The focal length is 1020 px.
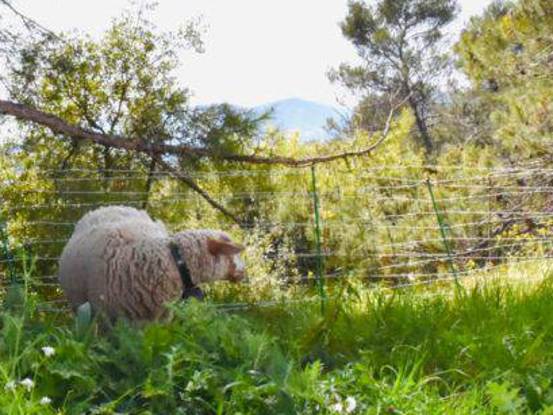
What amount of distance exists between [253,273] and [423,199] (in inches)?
289

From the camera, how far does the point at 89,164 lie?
931 cm

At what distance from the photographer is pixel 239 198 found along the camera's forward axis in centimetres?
1209

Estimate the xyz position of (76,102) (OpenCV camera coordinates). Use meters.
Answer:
(-2.11, -1.12, 10.62)

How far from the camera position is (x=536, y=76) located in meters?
18.6

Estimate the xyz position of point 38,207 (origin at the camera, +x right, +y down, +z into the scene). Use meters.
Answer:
(-2.02, 0.00, 8.52)

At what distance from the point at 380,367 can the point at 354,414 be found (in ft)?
3.49

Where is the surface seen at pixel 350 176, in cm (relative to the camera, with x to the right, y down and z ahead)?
(110, -47, 1571)

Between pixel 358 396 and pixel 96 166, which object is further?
pixel 96 166

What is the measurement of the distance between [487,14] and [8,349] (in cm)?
2955

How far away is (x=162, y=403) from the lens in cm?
371

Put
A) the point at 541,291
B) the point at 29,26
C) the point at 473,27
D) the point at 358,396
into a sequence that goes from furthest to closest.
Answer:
the point at 473,27 → the point at 29,26 → the point at 541,291 → the point at 358,396

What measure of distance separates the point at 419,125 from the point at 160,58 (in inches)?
1035

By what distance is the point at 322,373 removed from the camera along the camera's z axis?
182 inches

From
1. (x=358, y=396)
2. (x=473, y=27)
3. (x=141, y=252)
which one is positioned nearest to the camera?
(x=358, y=396)

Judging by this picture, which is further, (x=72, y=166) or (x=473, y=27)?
(x=473, y=27)

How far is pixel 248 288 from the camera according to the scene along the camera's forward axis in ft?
33.3

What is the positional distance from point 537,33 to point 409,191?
3.57 meters

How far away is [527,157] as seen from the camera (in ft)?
66.4

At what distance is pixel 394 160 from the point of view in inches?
775

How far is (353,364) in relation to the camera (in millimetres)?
4474

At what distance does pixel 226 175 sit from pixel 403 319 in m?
5.06
